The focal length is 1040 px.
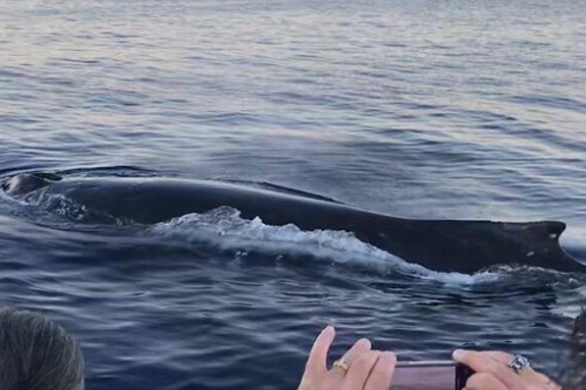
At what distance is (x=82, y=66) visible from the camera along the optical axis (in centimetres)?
3594

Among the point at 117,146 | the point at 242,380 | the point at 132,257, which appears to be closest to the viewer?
the point at 242,380

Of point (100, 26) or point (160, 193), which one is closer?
point (160, 193)

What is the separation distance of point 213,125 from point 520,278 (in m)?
13.4

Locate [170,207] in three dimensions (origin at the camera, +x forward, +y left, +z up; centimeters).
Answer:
(1236, 147, -15)

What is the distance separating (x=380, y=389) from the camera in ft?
8.58

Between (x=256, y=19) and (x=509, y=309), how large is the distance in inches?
2409

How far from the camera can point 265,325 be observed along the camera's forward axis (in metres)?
8.92

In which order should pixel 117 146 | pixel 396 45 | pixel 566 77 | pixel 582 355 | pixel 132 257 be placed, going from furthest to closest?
pixel 396 45 > pixel 566 77 > pixel 117 146 > pixel 132 257 > pixel 582 355

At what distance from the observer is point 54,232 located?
11.9 meters

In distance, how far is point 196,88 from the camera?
3100 centimetres

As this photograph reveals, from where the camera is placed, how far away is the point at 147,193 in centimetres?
1281

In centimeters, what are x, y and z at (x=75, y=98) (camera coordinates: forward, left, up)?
(2753, 580, 259)

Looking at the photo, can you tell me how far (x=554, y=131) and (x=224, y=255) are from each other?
46.1 ft

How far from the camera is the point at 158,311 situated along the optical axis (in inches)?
363

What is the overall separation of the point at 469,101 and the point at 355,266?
18451 millimetres

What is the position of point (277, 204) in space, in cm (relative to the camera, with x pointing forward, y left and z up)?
(1228, 18, -11)

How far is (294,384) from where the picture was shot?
7.69m

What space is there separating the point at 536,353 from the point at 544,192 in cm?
823

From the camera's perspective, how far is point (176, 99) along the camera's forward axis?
92.3 ft

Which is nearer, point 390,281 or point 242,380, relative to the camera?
point 242,380

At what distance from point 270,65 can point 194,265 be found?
28315mm
